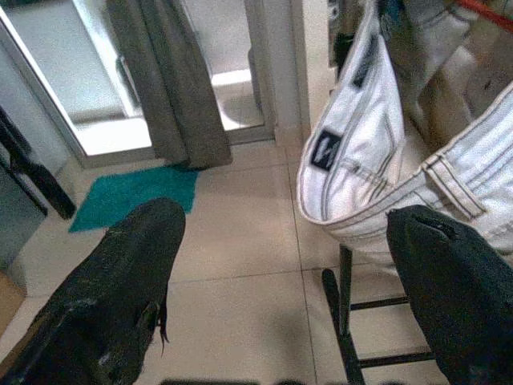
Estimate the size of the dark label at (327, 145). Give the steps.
Physical size ≈ 3.2 cm
Edges: (319, 167), (332, 133)
Size in the image = √((332 − 319)² + (167 − 133)²) = 36 px
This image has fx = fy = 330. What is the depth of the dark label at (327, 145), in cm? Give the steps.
Depth = focal length × physical size ÷ size in the image = 330 × 3.2 ÷ 36 = 29.3 cm
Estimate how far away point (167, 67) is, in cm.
102.4
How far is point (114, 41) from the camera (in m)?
1.197
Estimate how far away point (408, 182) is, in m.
0.214
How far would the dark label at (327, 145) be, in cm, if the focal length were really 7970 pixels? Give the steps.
Depth = focal length × physical size ÷ size in the image = 7970 × 3.2 ÷ 36 = 708.4 cm
